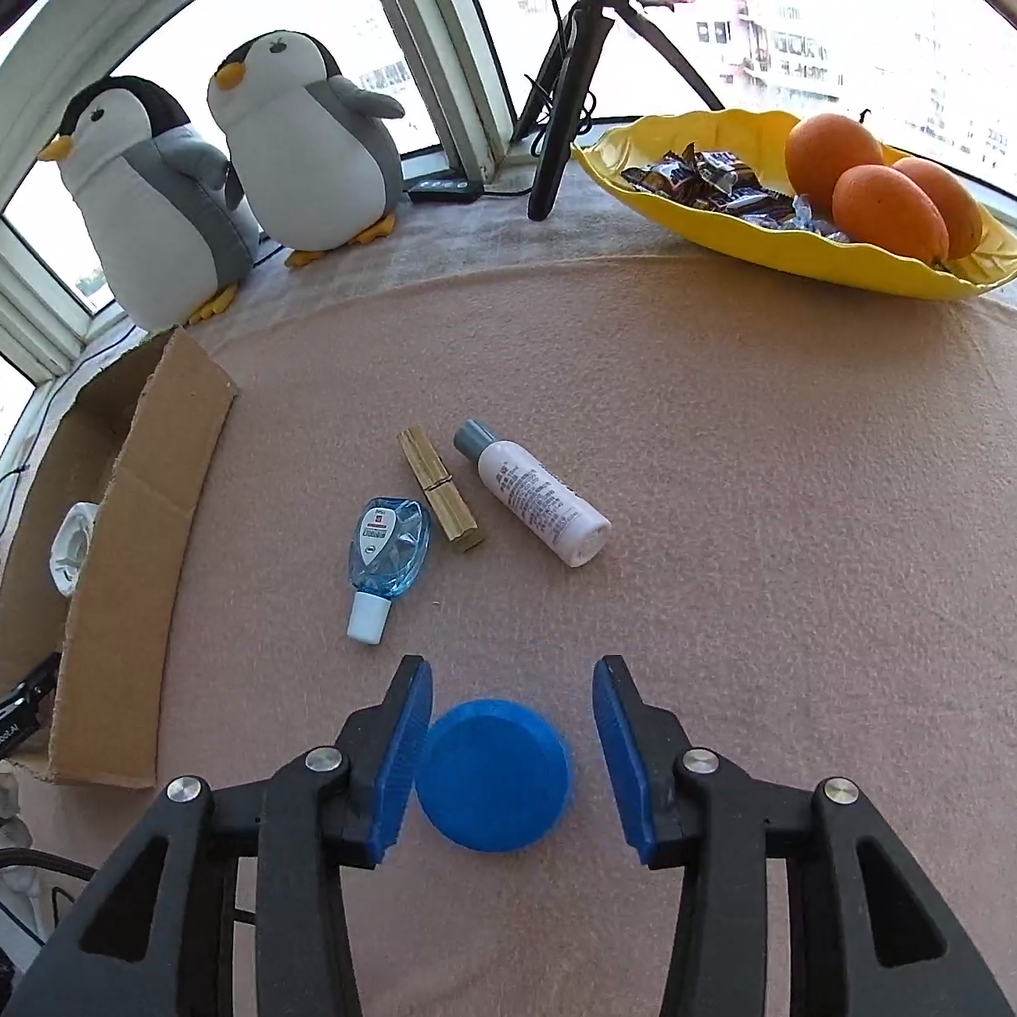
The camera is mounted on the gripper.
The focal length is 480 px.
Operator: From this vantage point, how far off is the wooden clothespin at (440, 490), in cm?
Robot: 18.0 centimeters
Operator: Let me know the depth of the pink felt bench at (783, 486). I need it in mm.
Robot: 159 millimeters
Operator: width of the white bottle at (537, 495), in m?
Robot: 0.018 meters
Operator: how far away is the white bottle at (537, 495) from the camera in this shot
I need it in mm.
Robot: 160 millimeters
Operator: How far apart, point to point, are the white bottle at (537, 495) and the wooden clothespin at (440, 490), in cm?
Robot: 4.1 centimeters
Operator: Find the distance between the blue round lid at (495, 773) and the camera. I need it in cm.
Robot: 13.1 centimeters
